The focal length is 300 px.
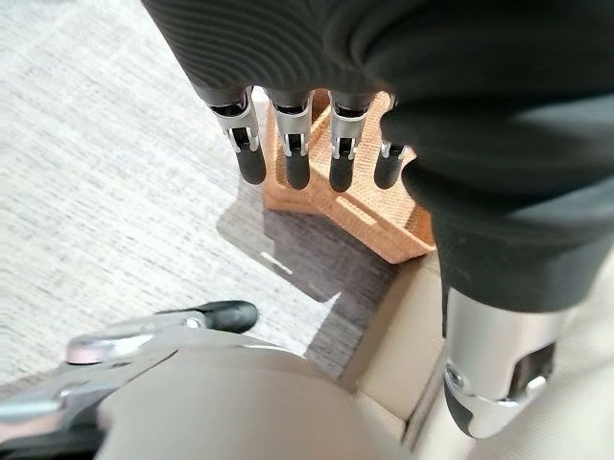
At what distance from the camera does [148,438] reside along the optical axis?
0.157 metres

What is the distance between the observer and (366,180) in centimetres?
58.2

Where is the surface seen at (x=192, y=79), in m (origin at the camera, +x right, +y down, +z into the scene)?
(-0.037, -0.052, 0.092)

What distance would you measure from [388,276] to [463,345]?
617 mm

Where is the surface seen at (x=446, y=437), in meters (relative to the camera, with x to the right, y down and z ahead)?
(0.156, 0.221, 0.355)

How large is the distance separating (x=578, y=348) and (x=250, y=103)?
42.5cm

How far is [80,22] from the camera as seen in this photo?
59.4 centimetres

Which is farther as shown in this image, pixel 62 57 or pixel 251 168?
pixel 62 57

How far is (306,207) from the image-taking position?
0.608 meters

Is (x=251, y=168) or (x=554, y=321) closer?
(x=554, y=321)

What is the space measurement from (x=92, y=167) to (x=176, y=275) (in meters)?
0.249

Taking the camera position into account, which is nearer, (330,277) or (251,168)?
(251,168)

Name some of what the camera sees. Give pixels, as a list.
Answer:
- wicker basket (384, 216)

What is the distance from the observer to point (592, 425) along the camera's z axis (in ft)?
0.987

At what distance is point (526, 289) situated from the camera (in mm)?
62

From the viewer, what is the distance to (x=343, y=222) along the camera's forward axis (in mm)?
524

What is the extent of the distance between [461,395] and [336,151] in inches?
5.06

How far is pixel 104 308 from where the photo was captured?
1.680 ft
